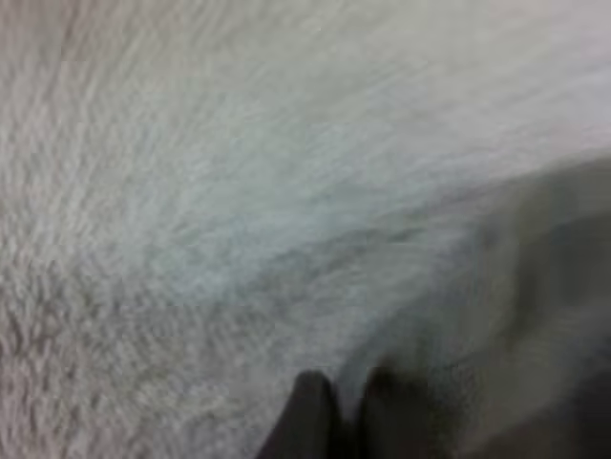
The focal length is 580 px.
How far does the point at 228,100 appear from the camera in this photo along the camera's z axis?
4.89 inches

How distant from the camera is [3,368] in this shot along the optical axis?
0.10 metres
